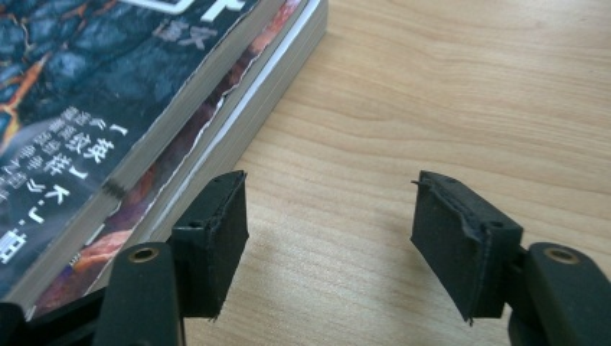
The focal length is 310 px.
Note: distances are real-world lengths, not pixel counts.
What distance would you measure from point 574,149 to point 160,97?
0.541ft

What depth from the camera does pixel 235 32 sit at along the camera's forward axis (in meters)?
0.123

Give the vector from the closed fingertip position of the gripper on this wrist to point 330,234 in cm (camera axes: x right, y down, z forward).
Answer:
(0.1, 1.6, 0.4)

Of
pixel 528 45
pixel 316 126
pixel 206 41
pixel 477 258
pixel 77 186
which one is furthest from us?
pixel 528 45

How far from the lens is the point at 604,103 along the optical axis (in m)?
0.141

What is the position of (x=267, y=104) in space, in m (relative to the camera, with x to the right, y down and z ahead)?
(-0.017, -0.030, 0.139)

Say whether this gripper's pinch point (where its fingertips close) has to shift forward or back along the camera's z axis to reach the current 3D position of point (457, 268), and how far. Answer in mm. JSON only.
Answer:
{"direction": "back", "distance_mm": 39}

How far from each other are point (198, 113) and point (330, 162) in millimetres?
56

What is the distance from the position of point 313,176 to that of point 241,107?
40 millimetres

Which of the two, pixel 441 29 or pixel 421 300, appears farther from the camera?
pixel 441 29

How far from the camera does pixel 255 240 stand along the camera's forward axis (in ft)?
0.382

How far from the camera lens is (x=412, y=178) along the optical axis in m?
0.127

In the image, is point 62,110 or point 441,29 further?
point 441,29

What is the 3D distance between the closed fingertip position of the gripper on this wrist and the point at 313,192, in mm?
14

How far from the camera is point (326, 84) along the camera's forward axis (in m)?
0.154

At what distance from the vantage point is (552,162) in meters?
0.127

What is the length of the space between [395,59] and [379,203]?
0.082m

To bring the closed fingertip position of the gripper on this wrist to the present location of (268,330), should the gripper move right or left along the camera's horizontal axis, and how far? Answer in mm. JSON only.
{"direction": "left", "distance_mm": 21}

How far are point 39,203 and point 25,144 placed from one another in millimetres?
26

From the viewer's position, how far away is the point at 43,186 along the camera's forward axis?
3.64 inches

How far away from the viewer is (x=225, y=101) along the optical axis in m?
0.116

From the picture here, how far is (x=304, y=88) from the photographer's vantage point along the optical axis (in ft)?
0.502

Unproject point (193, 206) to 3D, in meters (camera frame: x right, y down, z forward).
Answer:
(-0.026, 0.008, 0.074)

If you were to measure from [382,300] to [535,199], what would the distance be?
0.237 feet

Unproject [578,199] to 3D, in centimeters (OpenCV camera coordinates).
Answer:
(10.5, 1.0, 11.9)

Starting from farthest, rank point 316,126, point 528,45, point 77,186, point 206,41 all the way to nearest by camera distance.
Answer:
point 528,45 → point 316,126 → point 206,41 → point 77,186
